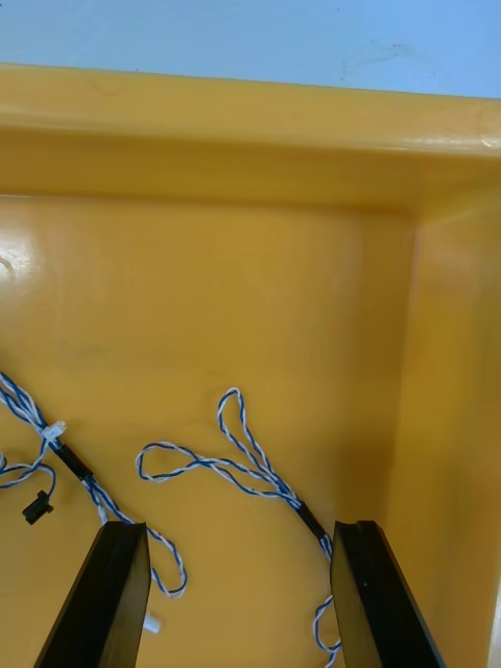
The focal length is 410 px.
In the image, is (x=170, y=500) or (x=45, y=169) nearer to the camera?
(x=45, y=169)

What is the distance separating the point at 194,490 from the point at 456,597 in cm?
10.8

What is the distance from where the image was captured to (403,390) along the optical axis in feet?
0.603

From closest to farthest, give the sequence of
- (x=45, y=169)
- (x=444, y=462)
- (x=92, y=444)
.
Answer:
(x=45, y=169), (x=444, y=462), (x=92, y=444)

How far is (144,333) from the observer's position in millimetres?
172

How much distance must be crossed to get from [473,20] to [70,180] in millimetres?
175

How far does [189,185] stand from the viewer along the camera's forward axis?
145 millimetres

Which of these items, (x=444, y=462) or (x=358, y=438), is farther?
(x=358, y=438)

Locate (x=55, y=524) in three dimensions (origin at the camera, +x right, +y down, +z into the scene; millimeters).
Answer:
(-82, 84, 180)

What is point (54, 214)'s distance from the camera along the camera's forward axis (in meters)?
0.163

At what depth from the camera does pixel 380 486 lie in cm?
19.1

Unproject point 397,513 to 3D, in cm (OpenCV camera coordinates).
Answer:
(7.1, 8.2, 18.7)

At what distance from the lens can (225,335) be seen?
175 mm

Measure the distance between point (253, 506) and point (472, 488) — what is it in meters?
0.091

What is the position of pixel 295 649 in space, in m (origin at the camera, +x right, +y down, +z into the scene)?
(0.027, 0.155, 0.200)

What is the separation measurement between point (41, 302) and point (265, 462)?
118 millimetres

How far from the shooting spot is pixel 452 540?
148 mm

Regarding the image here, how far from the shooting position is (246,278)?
0.173 m

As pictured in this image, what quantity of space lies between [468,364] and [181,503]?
13.1 centimetres

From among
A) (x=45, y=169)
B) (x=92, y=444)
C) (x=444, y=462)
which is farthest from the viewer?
(x=92, y=444)

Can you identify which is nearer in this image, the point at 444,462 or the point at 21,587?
the point at 444,462

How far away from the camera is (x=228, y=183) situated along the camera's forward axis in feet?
0.465

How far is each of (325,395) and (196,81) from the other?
0.428 feet
